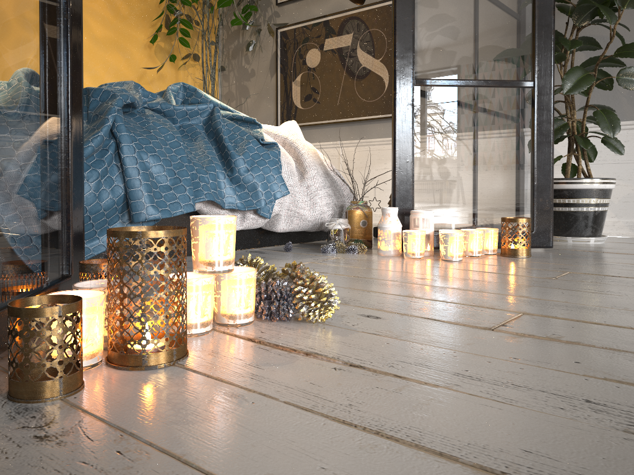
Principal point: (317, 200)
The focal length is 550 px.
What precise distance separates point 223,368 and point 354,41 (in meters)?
3.46

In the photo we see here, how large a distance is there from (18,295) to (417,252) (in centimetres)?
132

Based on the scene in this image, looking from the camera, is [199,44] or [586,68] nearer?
[586,68]

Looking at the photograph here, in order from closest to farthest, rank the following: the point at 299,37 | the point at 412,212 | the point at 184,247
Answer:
the point at 184,247, the point at 412,212, the point at 299,37

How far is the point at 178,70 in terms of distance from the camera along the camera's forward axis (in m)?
4.51

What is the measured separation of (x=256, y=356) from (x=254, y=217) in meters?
1.26

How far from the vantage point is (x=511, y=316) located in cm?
105

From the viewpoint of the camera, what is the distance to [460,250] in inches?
72.4

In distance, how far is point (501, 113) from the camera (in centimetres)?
215

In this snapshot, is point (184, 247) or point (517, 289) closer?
point (184, 247)

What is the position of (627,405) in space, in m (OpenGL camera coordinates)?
(0.35, -0.23, -0.62)

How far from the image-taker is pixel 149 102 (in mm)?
2044

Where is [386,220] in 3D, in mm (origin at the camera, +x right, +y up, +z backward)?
(254, -75, -2001)

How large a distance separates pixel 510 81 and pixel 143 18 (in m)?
3.12

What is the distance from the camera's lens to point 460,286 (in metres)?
1.37

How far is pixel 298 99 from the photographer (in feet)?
13.9

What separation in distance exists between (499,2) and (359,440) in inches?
79.4

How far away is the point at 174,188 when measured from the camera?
1.74 meters

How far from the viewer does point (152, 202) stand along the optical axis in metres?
1.65

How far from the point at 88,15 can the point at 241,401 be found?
3946 mm

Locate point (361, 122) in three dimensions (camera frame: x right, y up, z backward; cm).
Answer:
(32, 55, -390)

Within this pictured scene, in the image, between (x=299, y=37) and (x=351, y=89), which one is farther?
(x=299, y=37)

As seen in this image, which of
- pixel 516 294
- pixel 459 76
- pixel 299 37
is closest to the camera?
pixel 516 294
